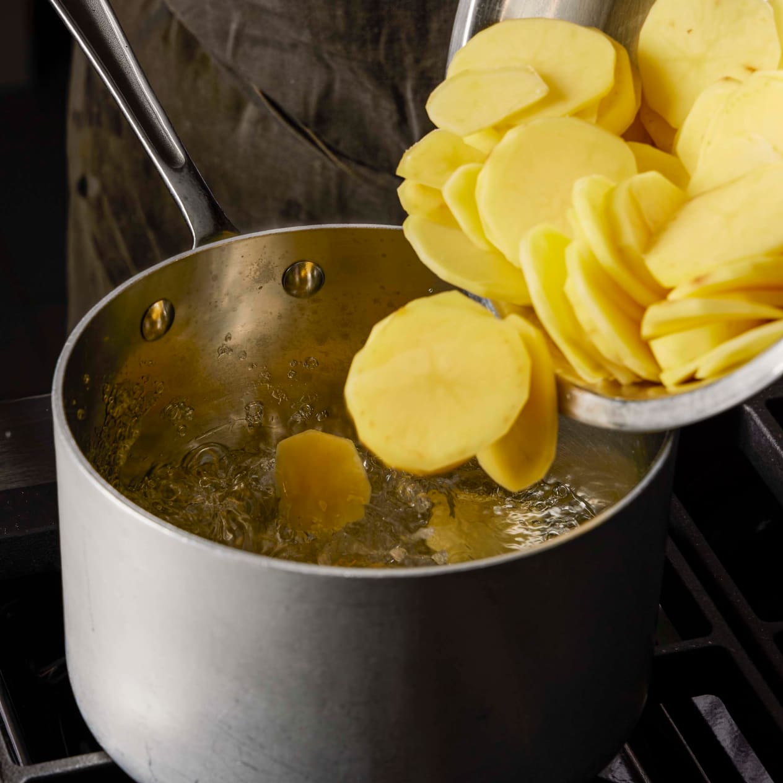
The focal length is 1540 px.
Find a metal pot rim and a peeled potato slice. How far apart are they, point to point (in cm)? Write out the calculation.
Metal pot rim: at (277, 561), depth ≈ 44.7 cm
Peeled potato slice: at (437, 383), depth ≈ 53.4 cm
Offset across the image ≈ 7.2 cm
Depth offset = 53.4 − 44.7 = 8.7 cm
Straight-line distance = √(offset across the image² + depth offset²) = √(7.2² + 8.7²) = 11.3 cm
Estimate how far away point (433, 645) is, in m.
0.457
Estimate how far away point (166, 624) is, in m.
0.472
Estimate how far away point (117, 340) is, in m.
0.596
